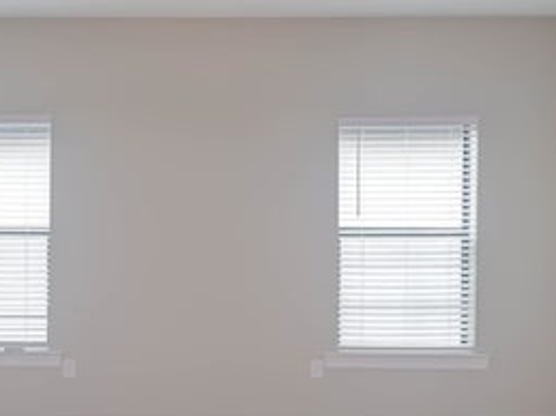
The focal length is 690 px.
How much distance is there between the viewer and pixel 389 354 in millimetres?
4509

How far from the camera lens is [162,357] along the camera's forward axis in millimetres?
4410

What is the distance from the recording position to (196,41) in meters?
4.48

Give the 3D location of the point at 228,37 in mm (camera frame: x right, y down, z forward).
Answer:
(-333, -1106, 4501)

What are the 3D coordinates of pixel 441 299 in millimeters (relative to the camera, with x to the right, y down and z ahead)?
(1036, 591, 4599)

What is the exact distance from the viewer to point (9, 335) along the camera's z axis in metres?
4.34

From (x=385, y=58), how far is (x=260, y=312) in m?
1.83

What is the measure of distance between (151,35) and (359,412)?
278 centimetres

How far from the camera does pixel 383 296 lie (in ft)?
15.0

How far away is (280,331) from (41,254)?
162 centimetres

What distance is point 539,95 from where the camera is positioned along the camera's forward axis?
15.3 feet

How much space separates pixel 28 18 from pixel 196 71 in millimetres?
1144

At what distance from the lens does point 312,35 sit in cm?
455

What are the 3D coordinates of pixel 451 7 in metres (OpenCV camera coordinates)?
(1.05, -1.23, 4.41)

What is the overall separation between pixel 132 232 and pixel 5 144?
101 centimetres

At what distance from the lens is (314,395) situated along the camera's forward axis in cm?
448

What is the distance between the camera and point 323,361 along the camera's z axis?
14.7ft

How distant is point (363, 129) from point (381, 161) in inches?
9.3
